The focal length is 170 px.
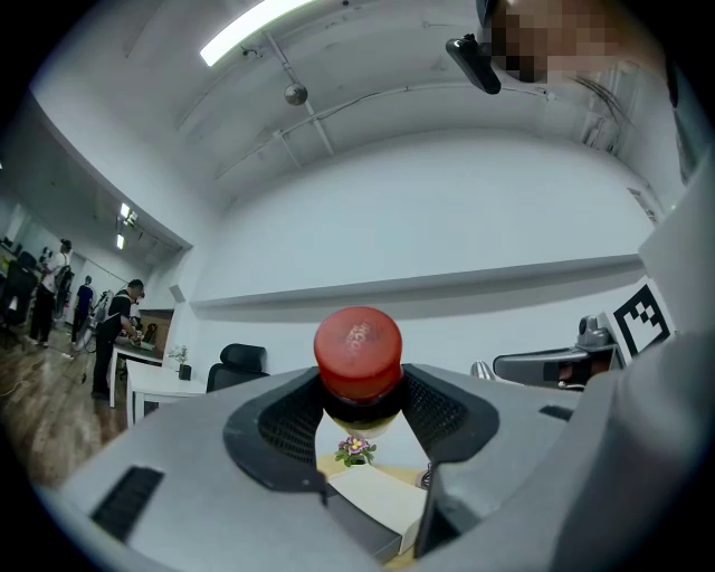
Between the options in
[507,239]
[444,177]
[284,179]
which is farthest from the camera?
[284,179]

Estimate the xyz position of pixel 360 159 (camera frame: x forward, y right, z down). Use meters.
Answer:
(1.379, 0.012, -1.189)

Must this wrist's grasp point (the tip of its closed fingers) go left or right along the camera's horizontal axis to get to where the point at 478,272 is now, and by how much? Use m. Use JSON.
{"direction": "right", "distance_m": 0.532}

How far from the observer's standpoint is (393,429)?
0.624 metres

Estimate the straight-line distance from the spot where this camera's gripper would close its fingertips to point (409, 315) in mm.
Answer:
772

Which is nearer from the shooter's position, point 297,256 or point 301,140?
point 297,256

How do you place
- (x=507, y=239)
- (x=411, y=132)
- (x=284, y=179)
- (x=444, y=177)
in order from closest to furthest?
(x=507, y=239) < (x=444, y=177) < (x=411, y=132) < (x=284, y=179)

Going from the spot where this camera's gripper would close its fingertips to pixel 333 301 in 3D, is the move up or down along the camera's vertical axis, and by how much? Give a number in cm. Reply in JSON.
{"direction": "down", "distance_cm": 4.5}

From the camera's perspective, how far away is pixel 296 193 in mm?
1445

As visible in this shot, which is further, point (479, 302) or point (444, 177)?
point (444, 177)

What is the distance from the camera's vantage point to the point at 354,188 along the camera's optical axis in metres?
1.184

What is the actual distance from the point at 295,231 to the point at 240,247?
688 millimetres

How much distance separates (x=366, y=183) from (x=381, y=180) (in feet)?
0.367

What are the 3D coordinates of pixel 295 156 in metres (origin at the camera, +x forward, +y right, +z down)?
(1.588, -0.723, -1.461)

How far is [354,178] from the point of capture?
4.097 ft

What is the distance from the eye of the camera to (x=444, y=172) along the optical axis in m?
0.984

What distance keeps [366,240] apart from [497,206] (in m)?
0.792

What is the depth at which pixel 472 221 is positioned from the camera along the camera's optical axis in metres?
0.766

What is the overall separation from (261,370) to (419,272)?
106.1 centimetres

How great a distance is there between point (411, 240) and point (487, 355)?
668 millimetres

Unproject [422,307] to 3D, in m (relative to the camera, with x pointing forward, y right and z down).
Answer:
(0.827, 0.326, 0.117)

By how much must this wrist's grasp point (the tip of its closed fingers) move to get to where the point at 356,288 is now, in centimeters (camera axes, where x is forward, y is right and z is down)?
(77.7, -1.9, -3.3)

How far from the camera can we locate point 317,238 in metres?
1.063

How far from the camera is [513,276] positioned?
681 mm

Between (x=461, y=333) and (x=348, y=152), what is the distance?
6.378ft

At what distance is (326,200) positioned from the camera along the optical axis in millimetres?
1225

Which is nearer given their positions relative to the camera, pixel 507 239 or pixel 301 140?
pixel 507 239
